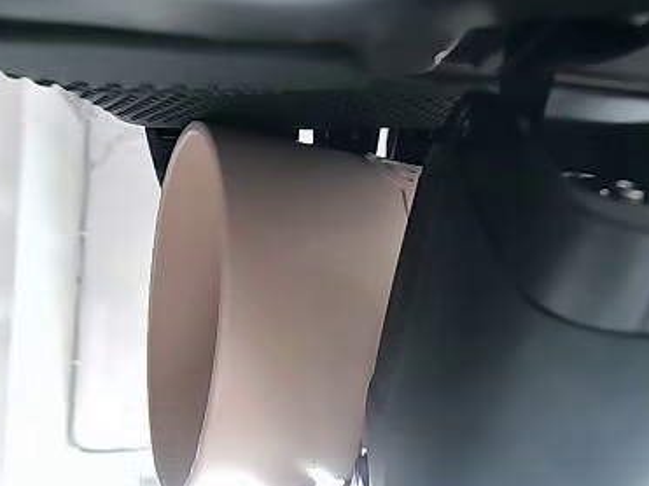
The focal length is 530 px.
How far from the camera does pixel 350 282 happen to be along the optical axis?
4.57 inches

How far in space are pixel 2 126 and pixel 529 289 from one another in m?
0.489

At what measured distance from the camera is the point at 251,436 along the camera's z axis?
10.7 centimetres

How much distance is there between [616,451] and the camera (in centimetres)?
6.6

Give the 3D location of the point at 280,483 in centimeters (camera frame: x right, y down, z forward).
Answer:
(-0.9, 4.9, 11.0)

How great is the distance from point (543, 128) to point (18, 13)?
0.056 m

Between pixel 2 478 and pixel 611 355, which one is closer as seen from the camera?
pixel 611 355

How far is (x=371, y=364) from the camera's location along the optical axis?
0.112 meters

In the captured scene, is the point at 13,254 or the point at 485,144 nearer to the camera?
the point at 485,144

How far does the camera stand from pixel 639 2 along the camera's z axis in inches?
2.12

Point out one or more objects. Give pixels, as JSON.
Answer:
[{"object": "mug", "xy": [277, 313]}]

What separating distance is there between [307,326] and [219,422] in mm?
25

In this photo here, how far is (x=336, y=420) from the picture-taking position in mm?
110

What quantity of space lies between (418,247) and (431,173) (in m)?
0.010

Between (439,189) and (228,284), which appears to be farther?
(228,284)

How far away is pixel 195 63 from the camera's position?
58 mm

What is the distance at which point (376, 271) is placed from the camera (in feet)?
0.388

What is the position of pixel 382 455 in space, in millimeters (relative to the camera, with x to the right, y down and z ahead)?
(9, 34, 85)
